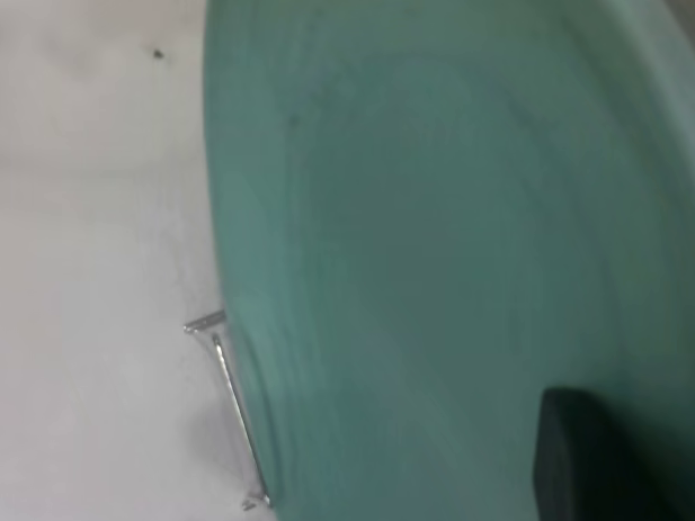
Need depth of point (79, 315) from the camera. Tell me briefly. I'd estimate 31.9 centimetres.
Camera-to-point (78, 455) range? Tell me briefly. It's about 30.8 centimetres away.
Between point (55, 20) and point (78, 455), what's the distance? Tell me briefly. The distance is about 21.0 centimetres.
